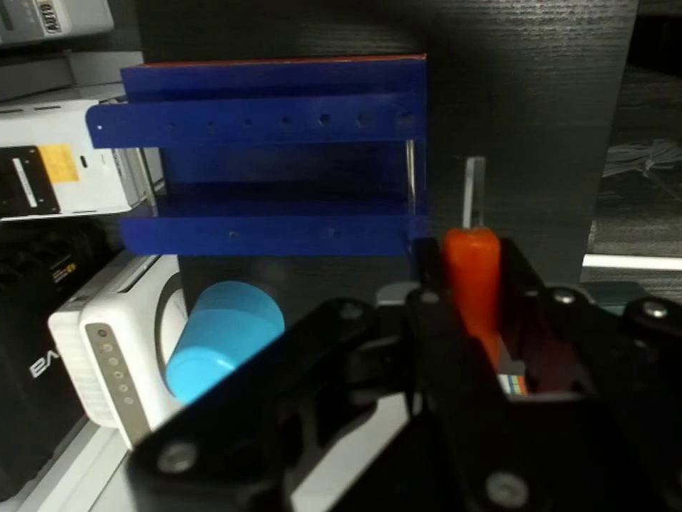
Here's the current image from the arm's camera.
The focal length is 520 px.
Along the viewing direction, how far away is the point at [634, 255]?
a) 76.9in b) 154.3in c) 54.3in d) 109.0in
c)
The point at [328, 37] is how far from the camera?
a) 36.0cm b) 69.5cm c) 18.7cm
a)
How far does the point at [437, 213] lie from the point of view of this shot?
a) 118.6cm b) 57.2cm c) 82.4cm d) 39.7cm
d)
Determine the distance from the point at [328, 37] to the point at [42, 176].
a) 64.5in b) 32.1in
b)
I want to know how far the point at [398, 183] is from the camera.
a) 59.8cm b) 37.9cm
b)
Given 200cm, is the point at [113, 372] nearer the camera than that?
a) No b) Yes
b)
